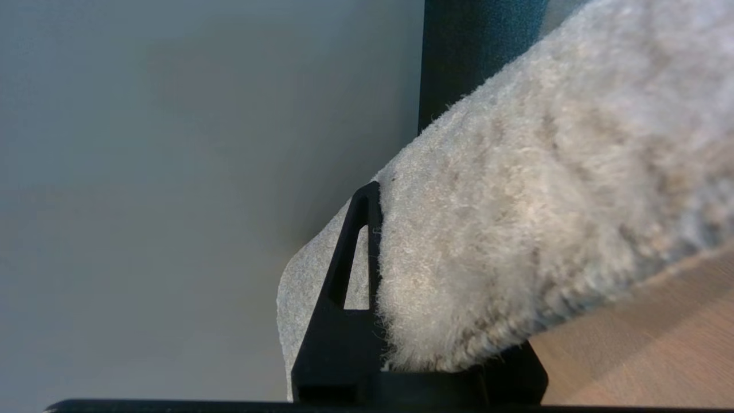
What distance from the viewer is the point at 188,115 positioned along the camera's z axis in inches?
7.11

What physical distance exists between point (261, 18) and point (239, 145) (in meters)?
0.066

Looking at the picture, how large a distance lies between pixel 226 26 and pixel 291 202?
0.111m

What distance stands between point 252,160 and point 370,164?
0.302 feet

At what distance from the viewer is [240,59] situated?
18.1 cm

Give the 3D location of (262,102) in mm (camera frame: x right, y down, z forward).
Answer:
(-57, -57, 198)

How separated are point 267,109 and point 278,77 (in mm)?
18

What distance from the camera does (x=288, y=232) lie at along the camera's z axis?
25.6 cm

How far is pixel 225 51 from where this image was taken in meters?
0.175

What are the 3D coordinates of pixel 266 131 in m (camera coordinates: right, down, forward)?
(-0.058, -0.044, 0.209)

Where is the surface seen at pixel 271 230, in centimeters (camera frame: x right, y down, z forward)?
(-6.5, 1.5, 24.7)

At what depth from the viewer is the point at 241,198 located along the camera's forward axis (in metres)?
0.222

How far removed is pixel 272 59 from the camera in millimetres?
190

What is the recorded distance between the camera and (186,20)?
0.536 ft

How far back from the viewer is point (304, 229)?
26.4 cm

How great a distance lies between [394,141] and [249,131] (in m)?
0.114

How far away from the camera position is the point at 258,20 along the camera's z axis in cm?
17.7
